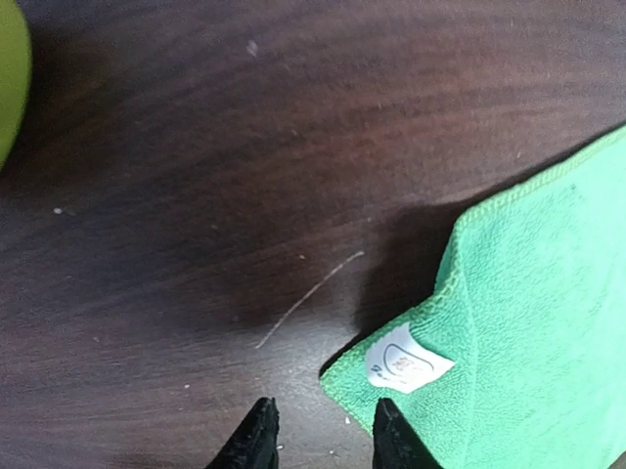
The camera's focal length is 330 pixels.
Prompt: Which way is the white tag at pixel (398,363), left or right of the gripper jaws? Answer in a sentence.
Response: To bring the tool in line with the white tag at pixel (398,363), nudge it right.

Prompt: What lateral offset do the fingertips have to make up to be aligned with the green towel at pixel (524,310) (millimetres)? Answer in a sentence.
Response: For the fingers to line up with the green towel at pixel (524,310), the hand should shift 91 mm right.

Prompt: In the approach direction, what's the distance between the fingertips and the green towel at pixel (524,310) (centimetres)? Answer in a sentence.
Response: Depth-wise, along the approach, the green towel at pixel (524,310) lies in front of the fingers by 4.3 cm.

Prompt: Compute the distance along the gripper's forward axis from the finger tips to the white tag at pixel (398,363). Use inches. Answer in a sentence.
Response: Moving straight along its axis, the tool tip reaches the level of the white tag at pixel (398,363) after 0.8 in.

